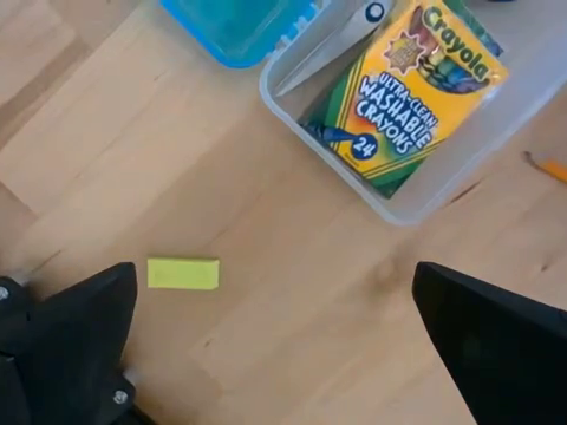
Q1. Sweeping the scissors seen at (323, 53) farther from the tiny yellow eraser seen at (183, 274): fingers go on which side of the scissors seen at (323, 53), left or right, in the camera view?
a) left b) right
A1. a)

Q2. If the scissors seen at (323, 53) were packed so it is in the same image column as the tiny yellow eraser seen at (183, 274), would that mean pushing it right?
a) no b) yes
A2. a)

